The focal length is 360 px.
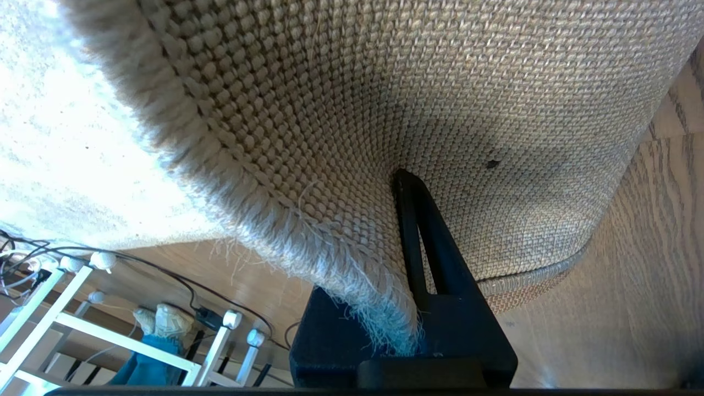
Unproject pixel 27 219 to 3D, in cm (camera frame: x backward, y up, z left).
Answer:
(-84.7, -3.6, 78.2)

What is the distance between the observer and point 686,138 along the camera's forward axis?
26.4 cm

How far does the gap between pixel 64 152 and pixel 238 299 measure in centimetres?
61.3

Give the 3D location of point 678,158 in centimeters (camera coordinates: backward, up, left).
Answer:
(-27.9, 3.6, -25.4)

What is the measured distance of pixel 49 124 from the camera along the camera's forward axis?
0.447m

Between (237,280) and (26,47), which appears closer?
(26,47)

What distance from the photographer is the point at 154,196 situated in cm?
53.9

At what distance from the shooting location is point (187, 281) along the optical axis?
100.4 centimetres

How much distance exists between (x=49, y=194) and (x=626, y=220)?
895 millimetres

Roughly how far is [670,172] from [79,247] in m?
1.190

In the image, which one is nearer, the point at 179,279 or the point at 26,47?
the point at 26,47

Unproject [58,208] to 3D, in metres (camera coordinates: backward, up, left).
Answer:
(-0.715, -0.008, 0.598)

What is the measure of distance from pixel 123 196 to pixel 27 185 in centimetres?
23.8

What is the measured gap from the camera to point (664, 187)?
1.004 ft

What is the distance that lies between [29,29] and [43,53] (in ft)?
0.088

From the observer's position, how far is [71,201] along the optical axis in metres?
0.657

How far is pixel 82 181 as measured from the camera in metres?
0.565

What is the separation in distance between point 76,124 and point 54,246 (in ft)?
2.638

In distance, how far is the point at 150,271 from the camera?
41.06 inches

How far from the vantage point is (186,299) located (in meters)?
1.174
